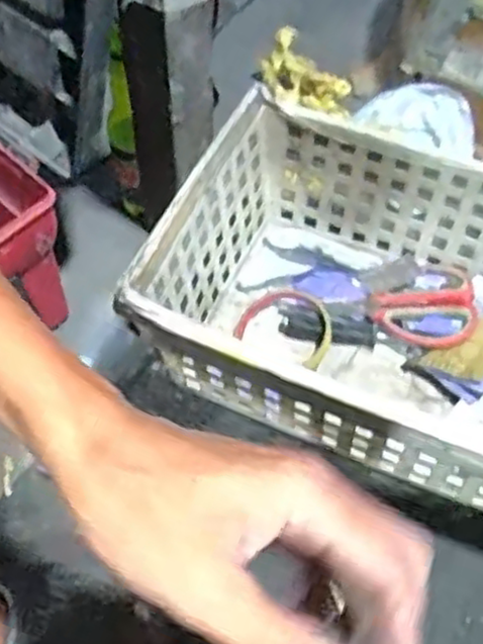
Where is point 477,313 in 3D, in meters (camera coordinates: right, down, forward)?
(0.201, -0.007, 0.617)

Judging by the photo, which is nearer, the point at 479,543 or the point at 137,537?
the point at 137,537

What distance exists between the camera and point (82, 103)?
20.21 inches

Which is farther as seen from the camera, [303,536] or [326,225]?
[326,225]

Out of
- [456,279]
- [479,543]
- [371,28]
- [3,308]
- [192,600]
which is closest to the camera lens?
[192,600]

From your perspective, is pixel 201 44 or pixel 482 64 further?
pixel 482 64

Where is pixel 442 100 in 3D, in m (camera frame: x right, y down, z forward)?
(0.205, -0.226, 0.736)

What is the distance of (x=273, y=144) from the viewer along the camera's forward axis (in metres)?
0.643

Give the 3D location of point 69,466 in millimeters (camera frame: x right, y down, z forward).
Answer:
(-61, 51, 257)

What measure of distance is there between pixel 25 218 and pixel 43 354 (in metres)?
0.291

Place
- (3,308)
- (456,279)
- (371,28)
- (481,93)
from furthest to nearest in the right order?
(371,28) > (481,93) > (456,279) > (3,308)

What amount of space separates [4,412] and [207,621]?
0.112 metres

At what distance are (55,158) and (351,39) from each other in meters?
0.515

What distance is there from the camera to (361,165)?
619 mm

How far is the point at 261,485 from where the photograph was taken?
0.816 feet

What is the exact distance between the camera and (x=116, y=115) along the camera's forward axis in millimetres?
648

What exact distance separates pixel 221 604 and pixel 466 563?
363 millimetres

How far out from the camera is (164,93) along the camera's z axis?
1.862 ft

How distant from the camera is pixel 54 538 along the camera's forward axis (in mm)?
566

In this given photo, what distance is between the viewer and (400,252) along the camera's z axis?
670 millimetres

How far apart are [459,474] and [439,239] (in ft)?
0.737

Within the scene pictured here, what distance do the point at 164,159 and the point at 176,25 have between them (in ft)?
0.433

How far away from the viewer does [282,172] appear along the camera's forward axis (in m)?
0.668
